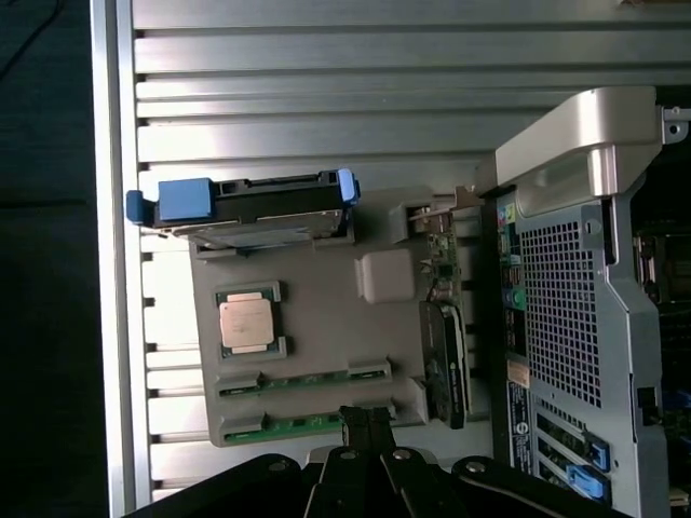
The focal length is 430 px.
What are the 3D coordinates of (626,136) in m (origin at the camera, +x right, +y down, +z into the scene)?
(0.148, -0.067, 0.220)

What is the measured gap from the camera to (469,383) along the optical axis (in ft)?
0.994

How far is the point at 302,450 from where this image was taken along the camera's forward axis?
14.65 inches

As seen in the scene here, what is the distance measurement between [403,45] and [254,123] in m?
0.155

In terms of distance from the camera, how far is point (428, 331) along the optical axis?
332mm

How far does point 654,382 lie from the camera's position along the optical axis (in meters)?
0.218

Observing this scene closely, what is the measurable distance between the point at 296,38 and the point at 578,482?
1.342ft

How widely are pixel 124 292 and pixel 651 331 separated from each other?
15.21 inches

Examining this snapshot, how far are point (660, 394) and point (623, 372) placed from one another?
2.0cm

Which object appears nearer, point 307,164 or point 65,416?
point 307,164

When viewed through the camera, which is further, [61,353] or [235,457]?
[61,353]

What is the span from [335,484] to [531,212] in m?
0.277

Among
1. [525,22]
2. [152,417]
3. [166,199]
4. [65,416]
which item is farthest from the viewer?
[65,416]

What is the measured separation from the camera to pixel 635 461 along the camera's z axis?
21.7 cm

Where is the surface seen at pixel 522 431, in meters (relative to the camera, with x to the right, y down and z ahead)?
(0.154, 0.145, 0.367)

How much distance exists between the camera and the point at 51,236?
1203 millimetres

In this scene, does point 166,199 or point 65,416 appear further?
point 65,416

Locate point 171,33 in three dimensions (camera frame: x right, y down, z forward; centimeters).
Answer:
(-15.7, -20.8, 38.0)

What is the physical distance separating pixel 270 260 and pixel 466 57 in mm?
261

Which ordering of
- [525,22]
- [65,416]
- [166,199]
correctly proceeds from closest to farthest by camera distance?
[166,199] < [525,22] < [65,416]

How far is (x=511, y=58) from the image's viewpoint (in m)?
0.395

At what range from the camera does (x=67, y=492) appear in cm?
118.4

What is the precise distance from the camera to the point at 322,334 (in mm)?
368
